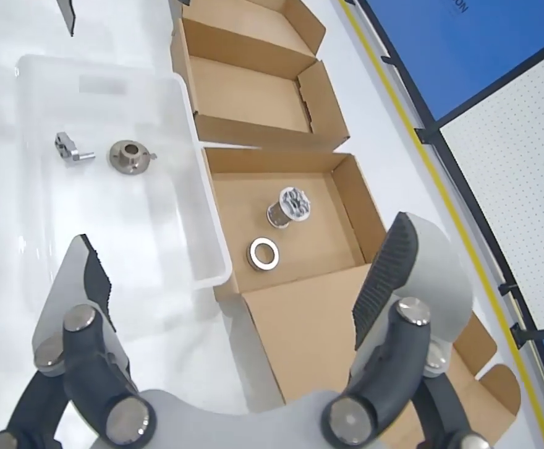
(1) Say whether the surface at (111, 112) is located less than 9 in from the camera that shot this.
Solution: no
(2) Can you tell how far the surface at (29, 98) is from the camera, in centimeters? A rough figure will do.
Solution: About 35 cm.
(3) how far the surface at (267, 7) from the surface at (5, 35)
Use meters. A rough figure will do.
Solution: approx 0.57 m
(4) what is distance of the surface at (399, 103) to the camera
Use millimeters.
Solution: The camera is 2159 mm from the surface at (399, 103).
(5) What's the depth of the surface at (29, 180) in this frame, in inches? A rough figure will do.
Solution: Maybe 13 in.
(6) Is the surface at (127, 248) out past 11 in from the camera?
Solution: yes
